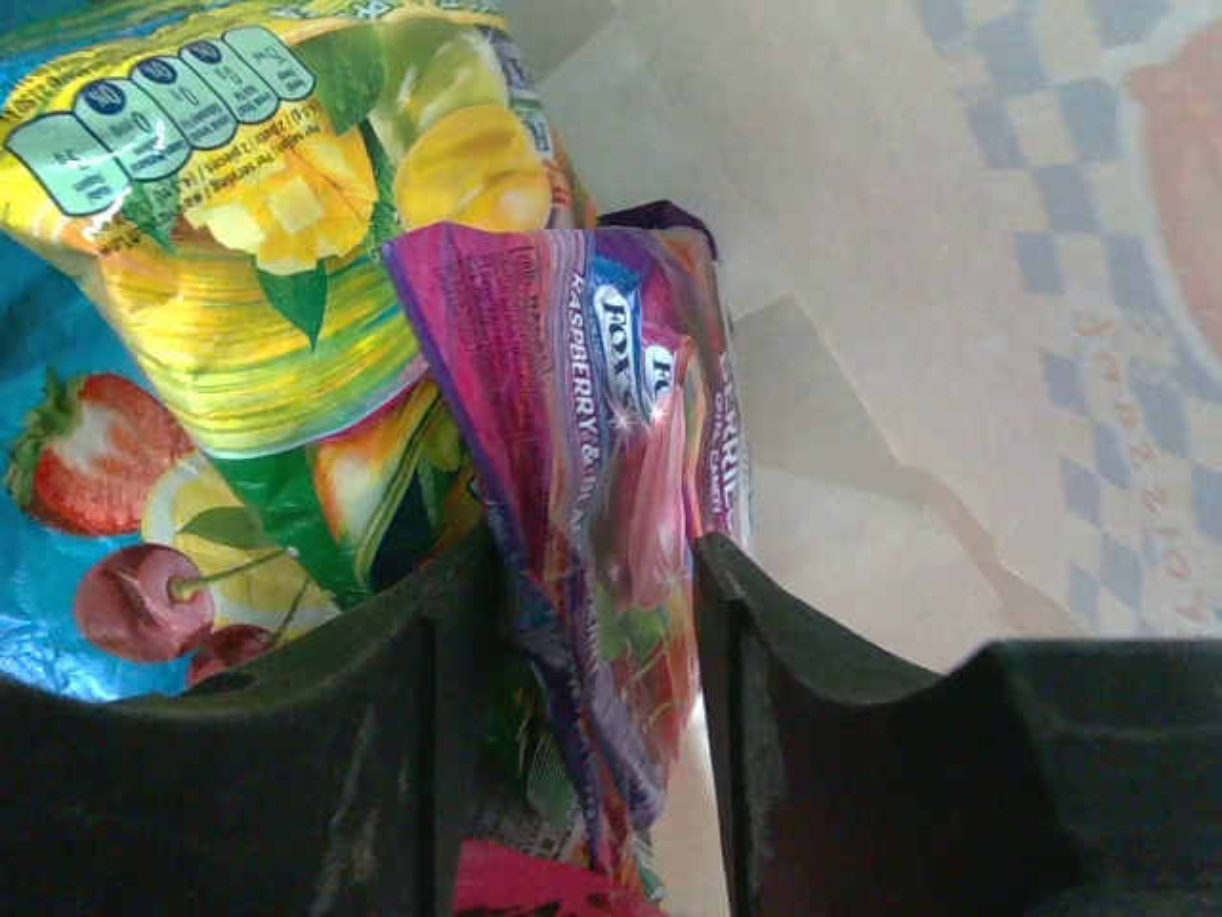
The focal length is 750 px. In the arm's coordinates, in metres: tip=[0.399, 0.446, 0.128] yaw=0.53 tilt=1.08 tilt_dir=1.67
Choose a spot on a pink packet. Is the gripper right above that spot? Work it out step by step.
Pink packet: at (575, 344)
Spot straight below the gripper: (609, 537)
Error right in the image ≈ -0.021 m
Error up in the image ≈ 0.033 m
Image right, in the arm's axes = (cos(yaw), sin(yaw)) = (cos(0.53), sin(0.53)) = (0.863, 0.506)
Image up, in the arm's axes = (-sin(yaw), cos(yaw)) = (-0.506, 0.863)
Move = error right × image right + error up × image up = -0.021 × (0.863, 0.506) + 0.033 × (-0.506, 0.863) = (-0.035, 0.018) m
Target = tip + move = (0.399, 0.446) + (-0.035, 0.018) = (0.364, 0.464) m
Length of the move = √((-0.035)² + 0.018²) = 0.039 m
Lined up (within 0.02 m)? 0.039 ≥ 0.02, so no
